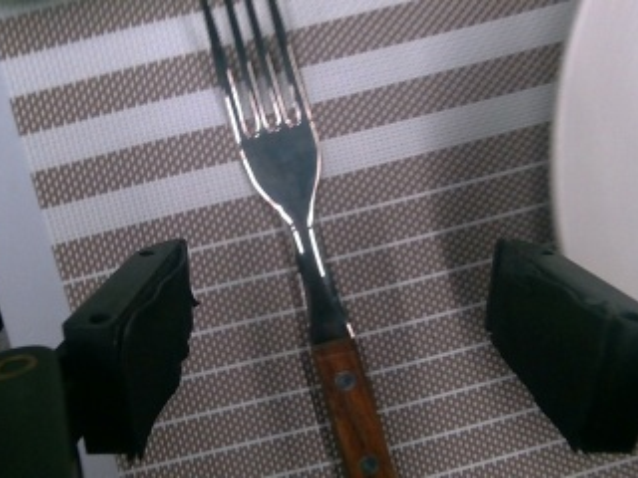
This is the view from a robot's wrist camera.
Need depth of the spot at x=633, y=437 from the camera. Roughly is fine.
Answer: 7 cm
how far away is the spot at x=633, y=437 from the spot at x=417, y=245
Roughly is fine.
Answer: 8 cm
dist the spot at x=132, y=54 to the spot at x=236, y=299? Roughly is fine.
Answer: 8 cm
